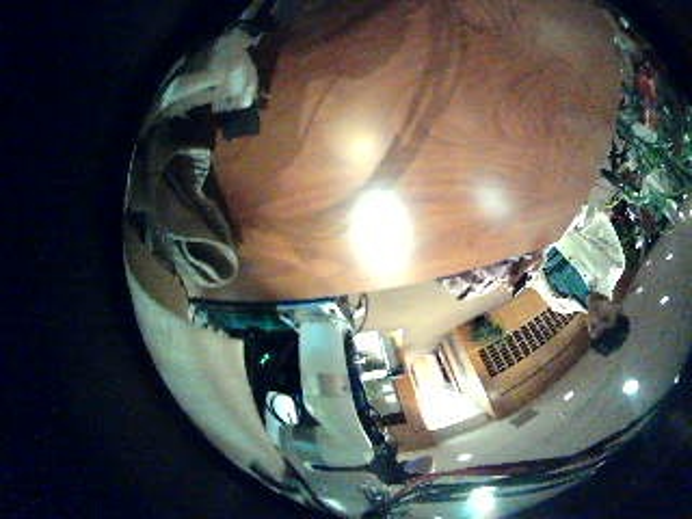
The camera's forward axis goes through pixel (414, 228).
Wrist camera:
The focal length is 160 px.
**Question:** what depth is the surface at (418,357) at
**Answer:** 4564 millimetres.

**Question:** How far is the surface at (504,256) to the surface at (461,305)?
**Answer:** 2928 millimetres.

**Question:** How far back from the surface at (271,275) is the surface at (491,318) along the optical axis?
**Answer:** 3700 millimetres.

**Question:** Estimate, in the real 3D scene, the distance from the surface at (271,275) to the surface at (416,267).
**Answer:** 147 millimetres.

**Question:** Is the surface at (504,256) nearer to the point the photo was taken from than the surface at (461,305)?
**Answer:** Yes.

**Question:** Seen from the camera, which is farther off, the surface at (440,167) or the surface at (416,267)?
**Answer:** The surface at (416,267).

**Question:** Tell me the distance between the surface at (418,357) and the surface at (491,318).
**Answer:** 2846 millimetres.

